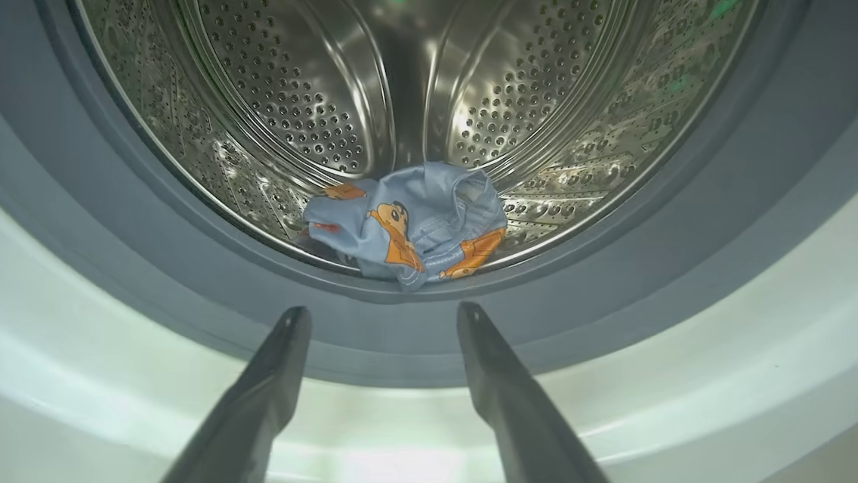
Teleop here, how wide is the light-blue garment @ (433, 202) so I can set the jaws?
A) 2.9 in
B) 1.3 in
A

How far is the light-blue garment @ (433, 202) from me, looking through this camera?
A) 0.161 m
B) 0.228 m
B

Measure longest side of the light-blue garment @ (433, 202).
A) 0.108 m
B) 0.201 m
A

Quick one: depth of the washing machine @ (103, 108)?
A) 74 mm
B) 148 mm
B

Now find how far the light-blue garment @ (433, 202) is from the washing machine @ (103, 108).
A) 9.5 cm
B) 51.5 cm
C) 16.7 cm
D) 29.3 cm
C

